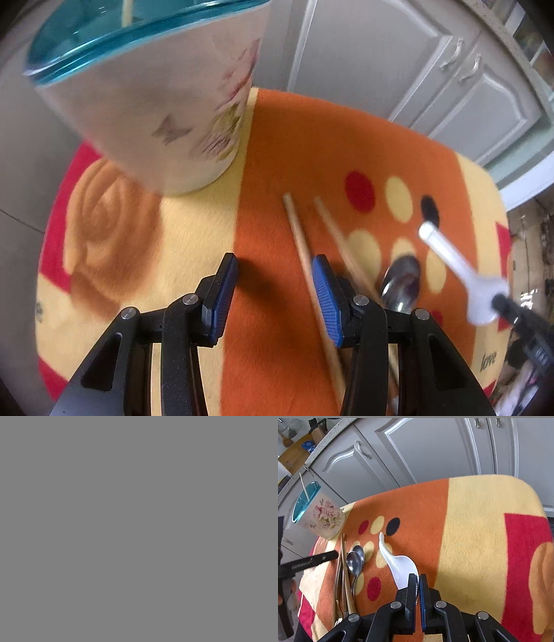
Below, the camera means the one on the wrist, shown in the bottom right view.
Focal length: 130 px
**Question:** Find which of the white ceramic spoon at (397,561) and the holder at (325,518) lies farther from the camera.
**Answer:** The holder

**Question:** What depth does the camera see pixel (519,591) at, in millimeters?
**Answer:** 97 millimeters

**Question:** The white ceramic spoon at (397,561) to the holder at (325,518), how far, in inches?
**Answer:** 9.3 inches

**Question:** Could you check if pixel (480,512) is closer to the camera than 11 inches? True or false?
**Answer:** True

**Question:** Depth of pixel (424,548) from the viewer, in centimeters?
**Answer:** 17.7 centimeters

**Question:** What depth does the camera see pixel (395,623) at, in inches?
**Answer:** 2.5 inches

